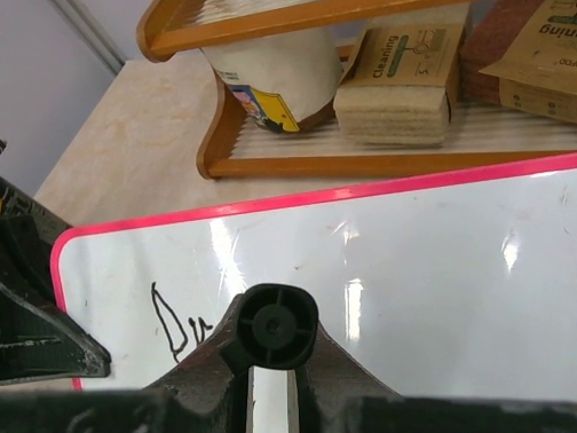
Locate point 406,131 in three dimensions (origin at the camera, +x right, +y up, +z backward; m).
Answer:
(0.108, 0.077, -0.414)

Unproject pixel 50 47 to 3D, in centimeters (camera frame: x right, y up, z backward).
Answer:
(-38.2, 27.1, -73.0)

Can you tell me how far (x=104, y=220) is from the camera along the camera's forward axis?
0.57 m

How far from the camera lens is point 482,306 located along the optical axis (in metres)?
0.19

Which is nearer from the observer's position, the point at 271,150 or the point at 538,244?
the point at 538,244

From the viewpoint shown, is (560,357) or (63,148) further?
(63,148)

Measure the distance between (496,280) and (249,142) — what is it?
39.3 centimetres

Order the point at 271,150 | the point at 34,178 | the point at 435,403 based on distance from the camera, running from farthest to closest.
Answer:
the point at 34,178 > the point at 271,150 > the point at 435,403

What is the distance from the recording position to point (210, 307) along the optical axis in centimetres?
23.9

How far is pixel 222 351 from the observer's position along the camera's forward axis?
9.5 centimetres

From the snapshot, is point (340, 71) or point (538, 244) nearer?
point (538, 244)

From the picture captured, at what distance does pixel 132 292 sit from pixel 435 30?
1.140 ft

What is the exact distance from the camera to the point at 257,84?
442 mm

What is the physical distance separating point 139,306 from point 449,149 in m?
0.31

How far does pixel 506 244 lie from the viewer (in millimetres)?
184

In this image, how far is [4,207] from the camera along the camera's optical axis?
1.441 ft

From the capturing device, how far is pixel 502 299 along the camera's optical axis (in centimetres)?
18.4

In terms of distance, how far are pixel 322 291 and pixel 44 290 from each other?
0.602 feet

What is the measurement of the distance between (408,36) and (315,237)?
0.951 feet

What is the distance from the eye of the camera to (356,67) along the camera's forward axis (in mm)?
427

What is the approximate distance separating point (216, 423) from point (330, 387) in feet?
0.09

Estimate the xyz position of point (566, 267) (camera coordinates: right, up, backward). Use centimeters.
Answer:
(11.0, -2.0, -17.5)

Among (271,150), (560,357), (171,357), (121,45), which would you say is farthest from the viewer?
(121,45)
